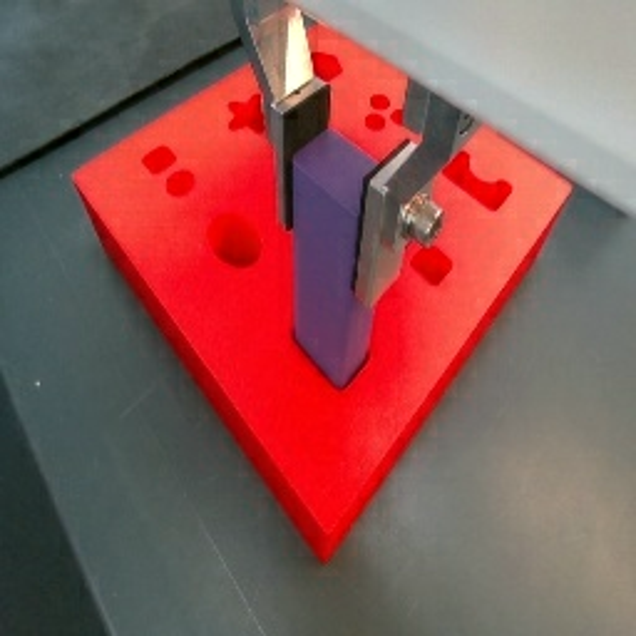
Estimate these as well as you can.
[request] From where this photo was taken, how far away is the spot at pixel x=142, y=530?
A) 394 mm
B) 196 mm
[reply] B)
[request] From where this photo was taken, how far away is the block at x=237, y=376?
A) 95 mm
B) 181 mm
[reply] B)
[request] From where this photo was taken, how far away is the spot at pixel x=438, y=366?
A) 28 mm
B) 52 mm
C) 98 mm
D) 185 mm
[reply] D)
[request] From where this photo was taken, how far away is the bar at x=336, y=281?
A) 94 mm
B) 145 mm
[reply] B)
[request] From where this photo was taken, how far away is the spot at pixel x=222, y=339?
A) 532 mm
B) 318 mm
C) 190 mm
[reply] C)
[request] From where this photo was taken, how far away is the spot at pixel x=460, y=257?
A) 106 mm
B) 216 mm
[reply] B)
